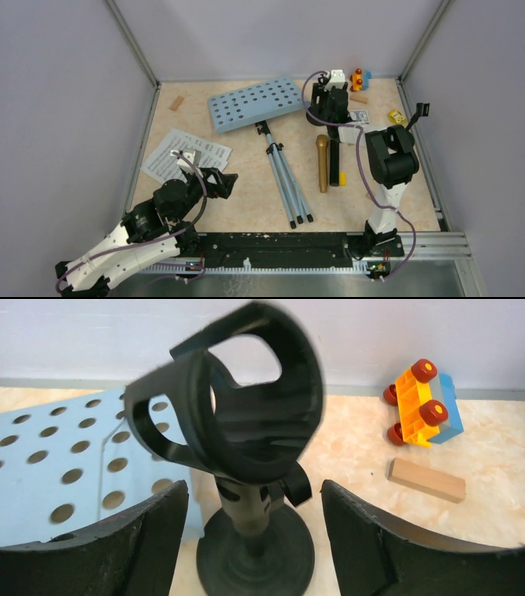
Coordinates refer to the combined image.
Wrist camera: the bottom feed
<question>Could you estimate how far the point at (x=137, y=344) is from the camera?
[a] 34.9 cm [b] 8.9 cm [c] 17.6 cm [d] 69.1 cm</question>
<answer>a</answer>
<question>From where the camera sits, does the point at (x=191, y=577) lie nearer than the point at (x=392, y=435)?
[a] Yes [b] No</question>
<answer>a</answer>
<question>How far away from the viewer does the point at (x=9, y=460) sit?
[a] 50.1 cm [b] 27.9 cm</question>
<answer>b</answer>
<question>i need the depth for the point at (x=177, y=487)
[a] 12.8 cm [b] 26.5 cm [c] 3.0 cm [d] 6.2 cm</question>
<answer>a</answer>
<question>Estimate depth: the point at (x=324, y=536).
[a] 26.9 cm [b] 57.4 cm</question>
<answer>a</answer>
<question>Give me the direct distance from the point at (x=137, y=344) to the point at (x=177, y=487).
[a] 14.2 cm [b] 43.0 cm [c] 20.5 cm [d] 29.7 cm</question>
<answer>d</answer>
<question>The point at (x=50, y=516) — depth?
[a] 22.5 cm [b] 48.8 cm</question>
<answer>a</answer>
